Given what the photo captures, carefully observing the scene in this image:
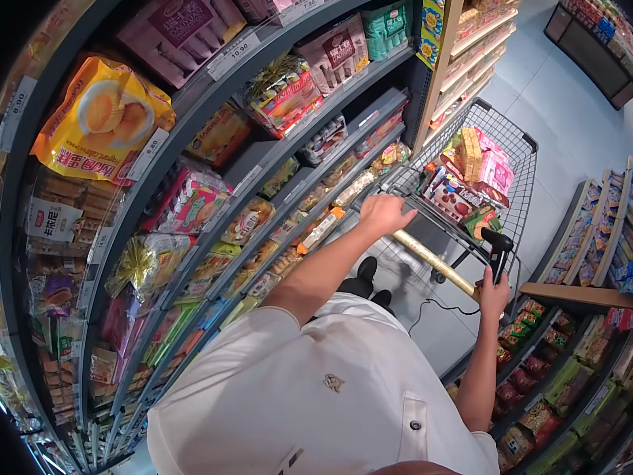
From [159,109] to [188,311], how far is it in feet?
2.711

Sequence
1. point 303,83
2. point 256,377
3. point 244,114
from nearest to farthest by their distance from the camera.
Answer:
point 256,377
point 303,83
point 244,114

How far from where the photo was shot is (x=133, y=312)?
52.4 centimetres

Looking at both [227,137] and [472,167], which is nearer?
[227,137]

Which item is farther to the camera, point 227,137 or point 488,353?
point 227,137

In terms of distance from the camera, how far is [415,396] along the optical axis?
22.1 centimetres

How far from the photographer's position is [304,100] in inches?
20.70

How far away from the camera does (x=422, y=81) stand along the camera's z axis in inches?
27.76

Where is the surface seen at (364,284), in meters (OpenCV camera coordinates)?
(0.261, 0.256, 1.301)

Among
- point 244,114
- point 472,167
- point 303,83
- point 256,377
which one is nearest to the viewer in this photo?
point 256,377

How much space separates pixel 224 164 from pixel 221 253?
0.302 metres

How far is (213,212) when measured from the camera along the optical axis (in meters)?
0.583

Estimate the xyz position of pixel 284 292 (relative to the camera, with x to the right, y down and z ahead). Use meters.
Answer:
(-0.050, 0.085, 0.373)

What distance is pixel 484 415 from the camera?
278 mm

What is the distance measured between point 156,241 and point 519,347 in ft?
5.505

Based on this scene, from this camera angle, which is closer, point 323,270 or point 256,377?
point 256,377

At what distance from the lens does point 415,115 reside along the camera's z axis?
3.093 feet

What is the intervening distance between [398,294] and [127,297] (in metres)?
1.346

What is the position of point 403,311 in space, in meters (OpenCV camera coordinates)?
(0.520, 0.442, 1.349)

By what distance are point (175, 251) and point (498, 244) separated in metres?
0.781

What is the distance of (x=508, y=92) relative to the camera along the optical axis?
1.177 m

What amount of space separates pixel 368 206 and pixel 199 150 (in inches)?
17.14

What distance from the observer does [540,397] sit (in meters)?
0.473
